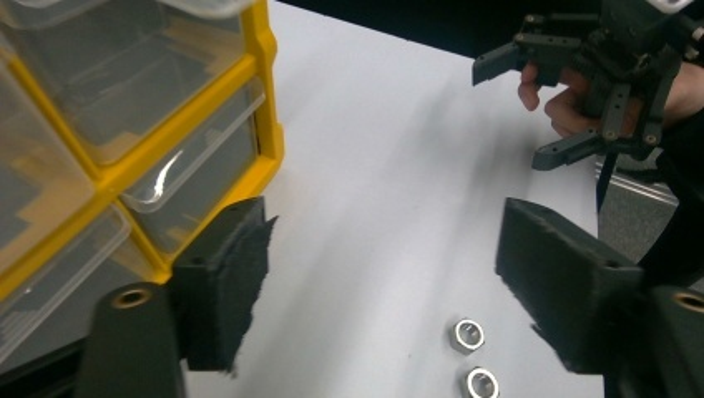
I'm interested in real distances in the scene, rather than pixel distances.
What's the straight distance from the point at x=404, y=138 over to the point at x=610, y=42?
0.183 metres
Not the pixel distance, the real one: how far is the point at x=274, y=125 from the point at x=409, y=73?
0.226 metres
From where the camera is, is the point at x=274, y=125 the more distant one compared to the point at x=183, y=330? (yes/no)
yes
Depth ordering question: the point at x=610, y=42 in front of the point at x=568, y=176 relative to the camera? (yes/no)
yes
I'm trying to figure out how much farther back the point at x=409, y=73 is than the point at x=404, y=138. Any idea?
0.067 metres
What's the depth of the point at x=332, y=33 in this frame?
0.477 metres
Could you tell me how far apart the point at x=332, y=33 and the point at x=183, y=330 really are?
0.476 metres
